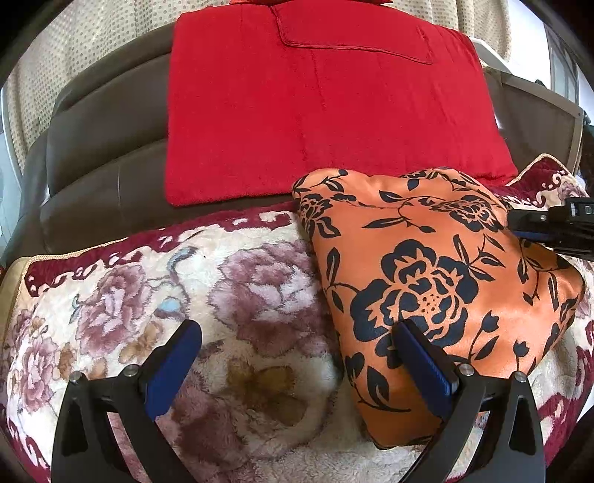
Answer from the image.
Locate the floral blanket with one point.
156,305
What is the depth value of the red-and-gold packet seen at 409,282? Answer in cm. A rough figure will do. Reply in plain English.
I don't see a red-and-gold packet.
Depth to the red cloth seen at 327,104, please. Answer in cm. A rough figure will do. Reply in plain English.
The camera sees the red cloth seen at 327,104 at a depth of 35 cm.
